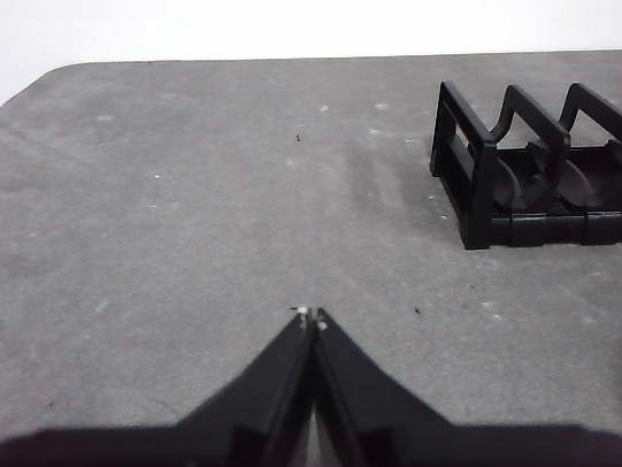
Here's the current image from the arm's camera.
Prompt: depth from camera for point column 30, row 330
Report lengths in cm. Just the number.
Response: 29.7

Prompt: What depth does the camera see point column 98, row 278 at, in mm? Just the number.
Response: 333

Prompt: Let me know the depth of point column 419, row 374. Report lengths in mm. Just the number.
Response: 268

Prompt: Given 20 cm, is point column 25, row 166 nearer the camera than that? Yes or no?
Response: no

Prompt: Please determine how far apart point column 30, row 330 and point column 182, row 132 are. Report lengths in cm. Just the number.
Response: 27.8

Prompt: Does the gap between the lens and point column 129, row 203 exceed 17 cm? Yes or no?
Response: yes

